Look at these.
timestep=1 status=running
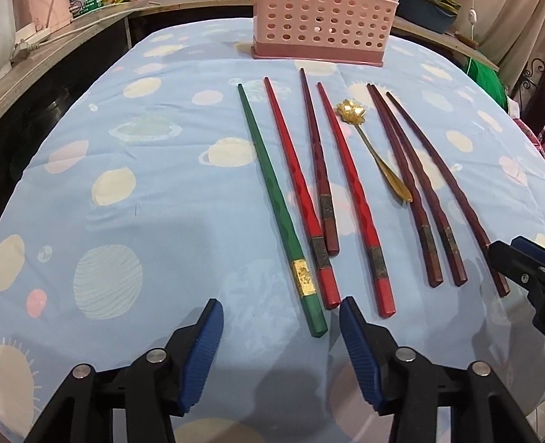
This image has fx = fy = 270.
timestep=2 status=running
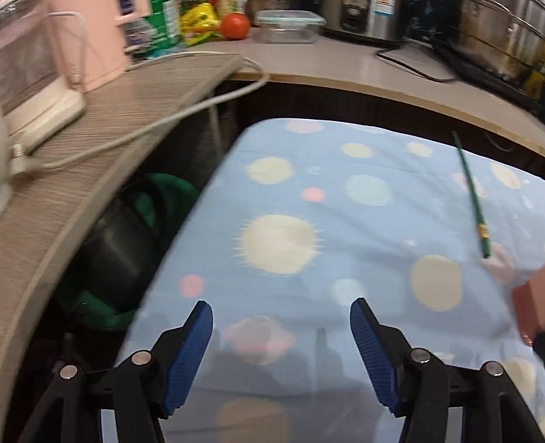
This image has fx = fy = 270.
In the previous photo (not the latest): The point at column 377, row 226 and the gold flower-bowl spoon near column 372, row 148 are 7.8 cm apart.
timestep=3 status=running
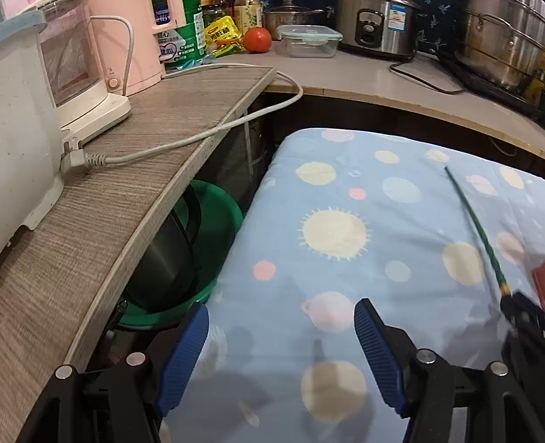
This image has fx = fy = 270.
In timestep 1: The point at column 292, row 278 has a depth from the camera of 13.7 cm.
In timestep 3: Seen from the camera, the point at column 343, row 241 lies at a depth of 24.5 cm.
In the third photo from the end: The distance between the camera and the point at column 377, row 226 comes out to 15.8 cm.
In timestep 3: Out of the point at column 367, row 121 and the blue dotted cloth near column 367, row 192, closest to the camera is the blue dotted cloth near column 367, row 192.
